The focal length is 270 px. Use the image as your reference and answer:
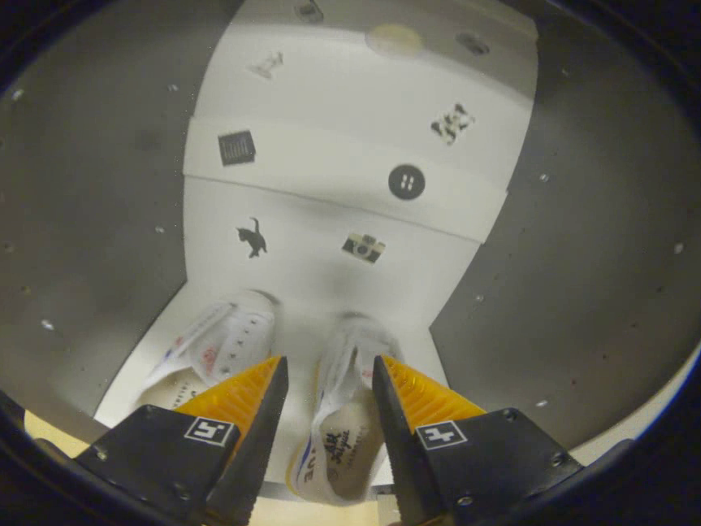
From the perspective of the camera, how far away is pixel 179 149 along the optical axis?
197mm

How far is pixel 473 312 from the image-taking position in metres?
0.266

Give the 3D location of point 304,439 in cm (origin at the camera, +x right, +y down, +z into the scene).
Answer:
(-3.6, 17.2, 17.6)

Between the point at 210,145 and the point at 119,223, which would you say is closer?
the point at 119,223

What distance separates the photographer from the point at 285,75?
182mm

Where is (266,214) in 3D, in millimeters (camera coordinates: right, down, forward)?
(-85, -57, 258)

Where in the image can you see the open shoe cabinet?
(80, 205)

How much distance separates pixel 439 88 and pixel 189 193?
0.287 metres

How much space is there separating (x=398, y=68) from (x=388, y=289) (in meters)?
0.278

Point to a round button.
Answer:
(406, 181)

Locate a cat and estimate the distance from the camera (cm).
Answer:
(252,238), 27.2 cm

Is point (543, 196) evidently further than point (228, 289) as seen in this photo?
No

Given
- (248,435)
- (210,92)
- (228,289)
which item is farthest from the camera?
(228,289)

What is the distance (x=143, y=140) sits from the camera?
0.456 feet

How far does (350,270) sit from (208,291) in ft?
0.596

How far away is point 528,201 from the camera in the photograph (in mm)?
214

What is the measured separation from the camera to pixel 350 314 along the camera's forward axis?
1.086ft

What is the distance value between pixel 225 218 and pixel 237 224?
0.016m

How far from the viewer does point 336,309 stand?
1.072 feet

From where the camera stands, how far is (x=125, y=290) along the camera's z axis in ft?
0.554
